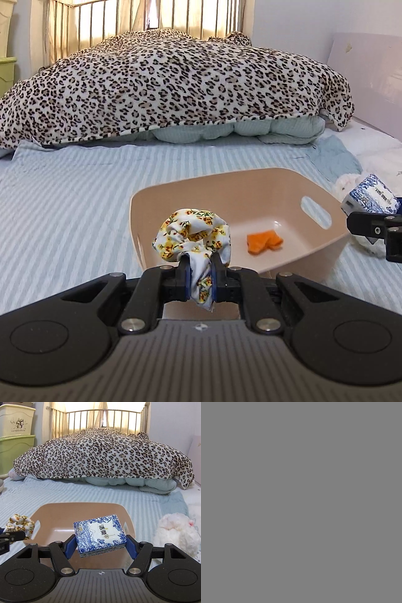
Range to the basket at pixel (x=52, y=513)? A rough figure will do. approximately 41cm
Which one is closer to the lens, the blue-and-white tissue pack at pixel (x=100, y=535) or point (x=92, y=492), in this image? the blue-and-white tissue pack at pixel (x=100, y=535)
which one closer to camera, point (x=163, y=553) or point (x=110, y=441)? point (x=163, y=553)
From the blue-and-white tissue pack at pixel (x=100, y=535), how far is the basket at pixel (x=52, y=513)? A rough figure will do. approximately 34cm
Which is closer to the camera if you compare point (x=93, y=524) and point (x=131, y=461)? point (x=93, y=524)
